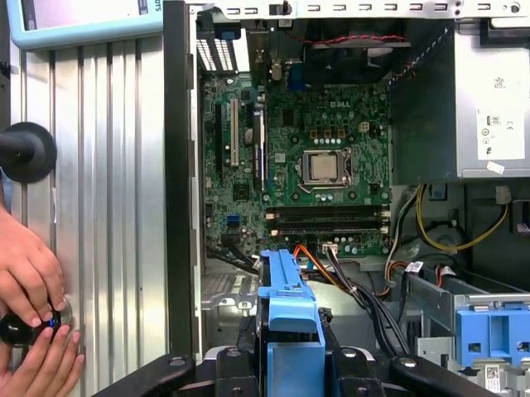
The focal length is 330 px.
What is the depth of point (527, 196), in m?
0.318
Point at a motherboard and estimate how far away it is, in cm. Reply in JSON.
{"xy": [306, 158], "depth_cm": 42.6}
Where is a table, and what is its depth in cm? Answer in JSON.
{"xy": [117, 208], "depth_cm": 45.0}
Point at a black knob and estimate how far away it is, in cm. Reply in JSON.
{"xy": [16, 330], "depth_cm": 39.6}
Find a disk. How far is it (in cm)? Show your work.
Position in the image: (289, 307)
Opposite edges: (260, 322), (320, 322)
Size in pixels = 320 - 260 = 60 px
True size ~ 2.3 cm
Distance from the camera = focal length * true size / size in pixels = 330 * 2.3 / 60 = 12.6 cm
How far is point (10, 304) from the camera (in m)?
0.385
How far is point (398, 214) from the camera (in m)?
0.429
